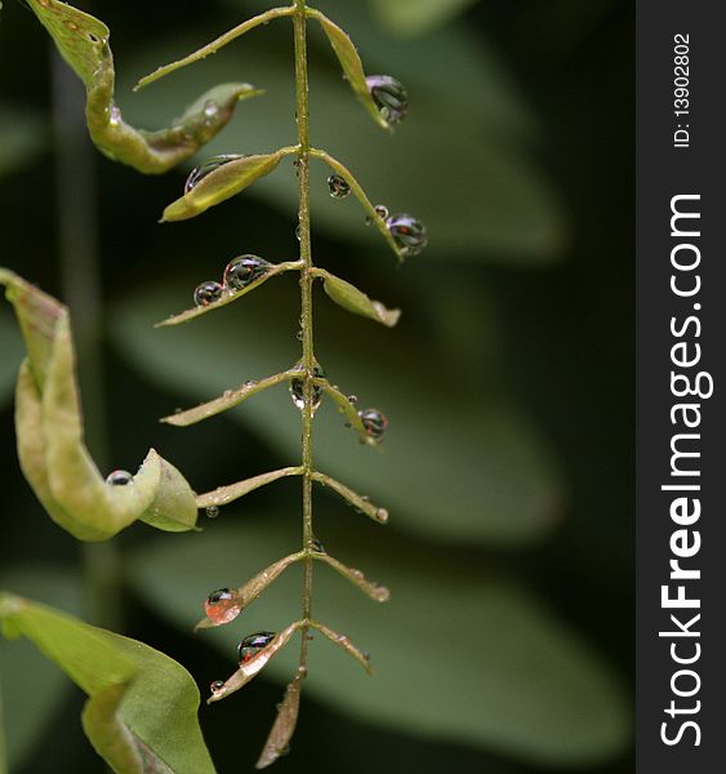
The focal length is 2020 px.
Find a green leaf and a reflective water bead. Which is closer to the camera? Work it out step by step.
Green leaf: pixel (410, 640), depth: about 21.2 cm
Reflective water bead: pixel (208, 169), depth: about 13.0 cm
Depths: 13.0 < 21.2
Answer: reflective water bead
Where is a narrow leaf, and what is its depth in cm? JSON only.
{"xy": [230, 296], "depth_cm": 12.5}
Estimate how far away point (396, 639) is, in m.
0.212
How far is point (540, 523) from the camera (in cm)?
21.1
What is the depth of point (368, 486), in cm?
20.7
